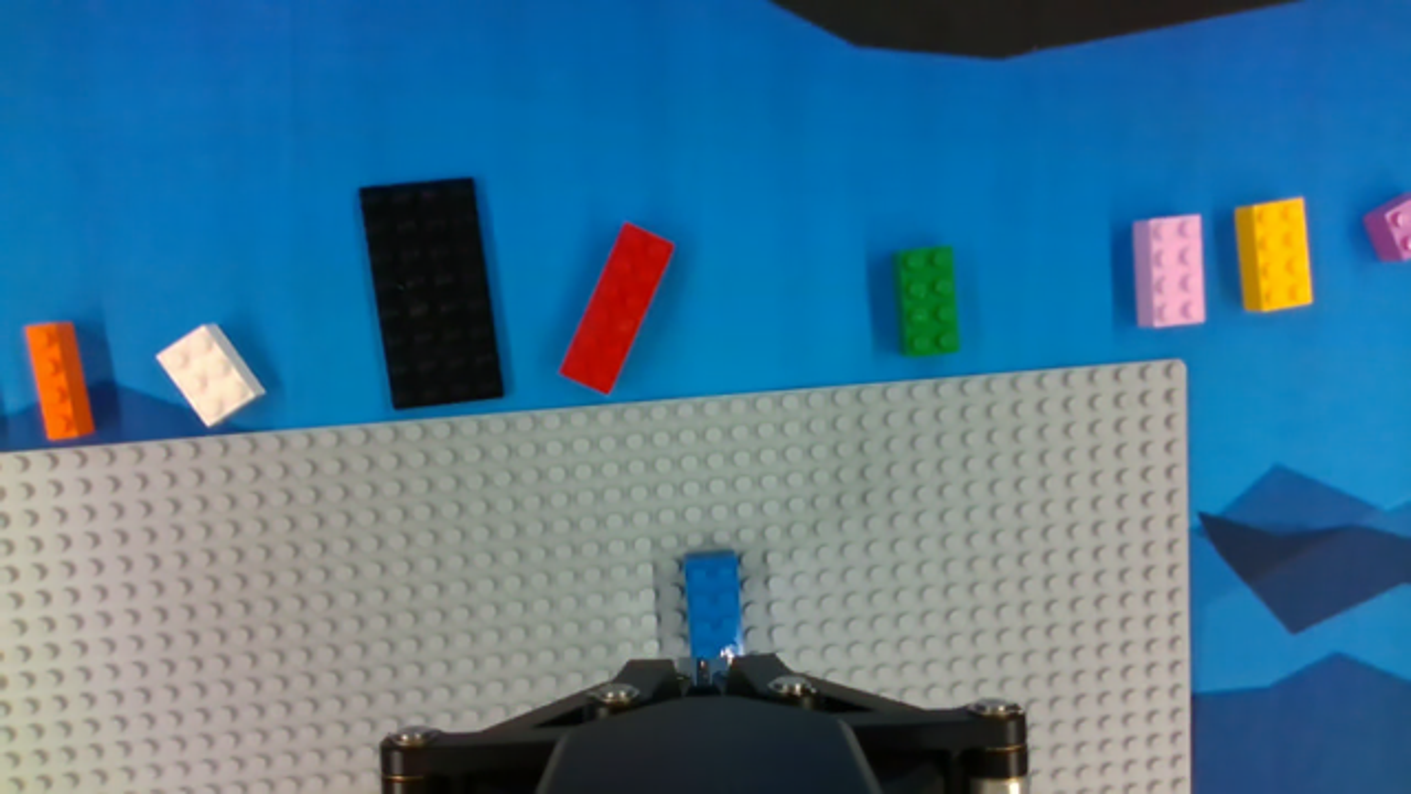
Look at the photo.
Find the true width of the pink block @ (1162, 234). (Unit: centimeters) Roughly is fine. 2 cm
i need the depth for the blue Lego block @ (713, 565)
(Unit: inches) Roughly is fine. 12 in
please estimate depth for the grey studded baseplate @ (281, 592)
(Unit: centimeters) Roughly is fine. 30 cm
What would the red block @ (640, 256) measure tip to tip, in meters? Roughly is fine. 0.05 m
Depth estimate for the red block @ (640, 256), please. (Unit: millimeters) 286 mm
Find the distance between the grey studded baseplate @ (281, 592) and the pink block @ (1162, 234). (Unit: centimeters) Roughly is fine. 28 cm
